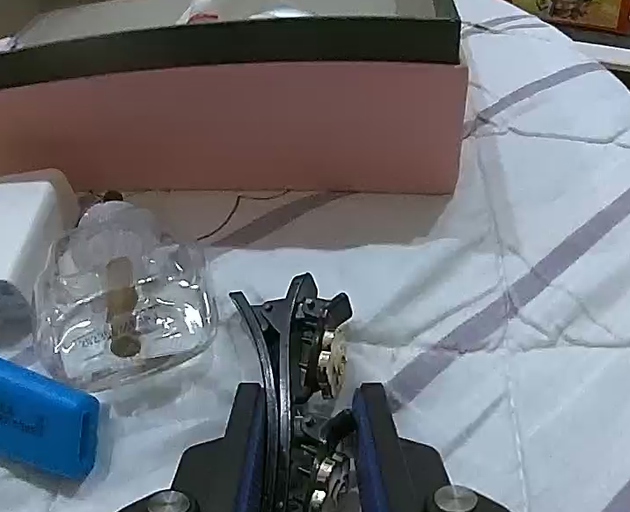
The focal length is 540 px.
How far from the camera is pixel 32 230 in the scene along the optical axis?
146mm

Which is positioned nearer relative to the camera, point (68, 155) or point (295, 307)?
point (295, 307)

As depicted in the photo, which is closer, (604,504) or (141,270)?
(604,504)

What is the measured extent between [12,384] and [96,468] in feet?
0.090

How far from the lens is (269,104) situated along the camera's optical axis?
6.00 inches

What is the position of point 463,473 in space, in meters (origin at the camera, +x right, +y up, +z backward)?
(0.031, -0.045, -0.104)

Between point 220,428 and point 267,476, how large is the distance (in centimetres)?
2.4

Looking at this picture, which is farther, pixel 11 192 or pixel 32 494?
pixel 11 192

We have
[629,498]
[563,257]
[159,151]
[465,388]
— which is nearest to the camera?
[629,498]

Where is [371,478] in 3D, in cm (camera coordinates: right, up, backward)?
(0.9, -3.6, -8.2)

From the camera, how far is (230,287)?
0.146 meters

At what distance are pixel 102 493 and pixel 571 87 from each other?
23.2 cm

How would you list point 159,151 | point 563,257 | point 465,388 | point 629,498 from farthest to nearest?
point 159,151
point 563,257
point 465,388
point 629,498

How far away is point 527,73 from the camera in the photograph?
0.732 ft

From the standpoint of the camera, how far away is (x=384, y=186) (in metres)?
0.168

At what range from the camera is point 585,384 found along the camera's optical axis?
116 mm

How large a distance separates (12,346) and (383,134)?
0.408ft

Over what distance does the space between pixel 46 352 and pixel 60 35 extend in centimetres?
25.3

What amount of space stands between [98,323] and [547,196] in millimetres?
138

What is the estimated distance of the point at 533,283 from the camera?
13.8 centimetres

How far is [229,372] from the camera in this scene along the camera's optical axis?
127 mm

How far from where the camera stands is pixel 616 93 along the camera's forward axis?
21.2 cm

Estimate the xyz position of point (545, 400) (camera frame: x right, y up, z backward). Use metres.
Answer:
(0.053, -0.033, -0.114)
